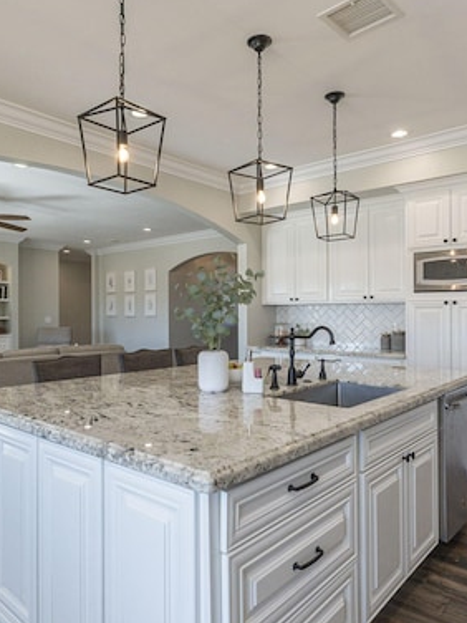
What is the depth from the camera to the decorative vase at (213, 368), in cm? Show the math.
Opposite edges: (213, 349), (213, 393)
Actual size parallel to the image plane ≈ 20.7 cm
Size in the image = 393 - 349 = 44 px
Focal length ≈ 470 px
Distance from the camera = focal length × actual size / size in the image = 470 × 20.7 / 44 = 221.1 cm
